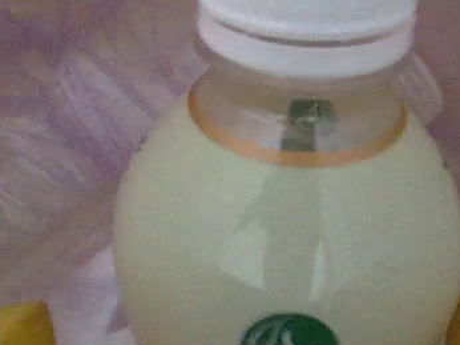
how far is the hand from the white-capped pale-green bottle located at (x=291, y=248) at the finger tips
27 mm
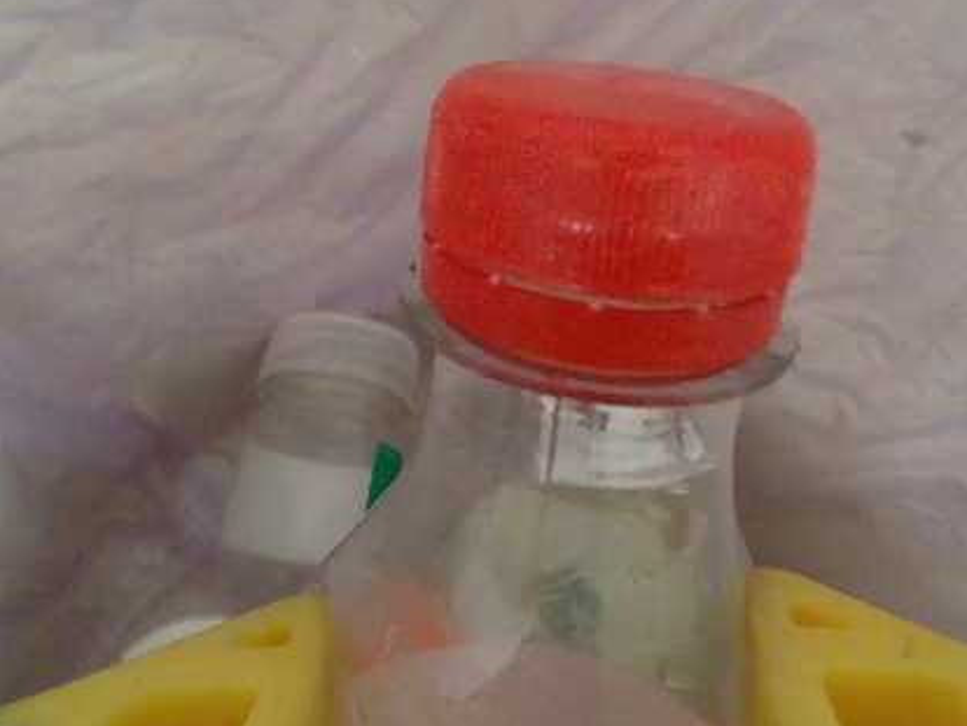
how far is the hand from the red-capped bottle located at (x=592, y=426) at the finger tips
32 mm
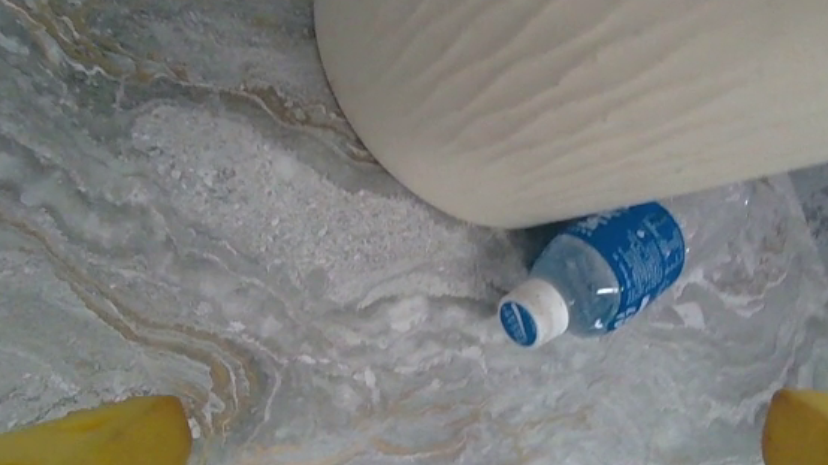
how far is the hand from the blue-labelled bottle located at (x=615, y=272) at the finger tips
219 mm
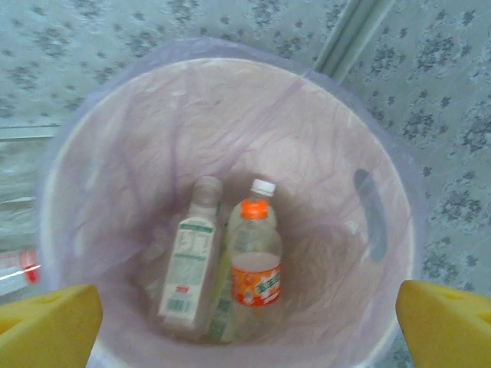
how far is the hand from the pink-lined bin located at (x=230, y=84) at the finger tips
230 mm
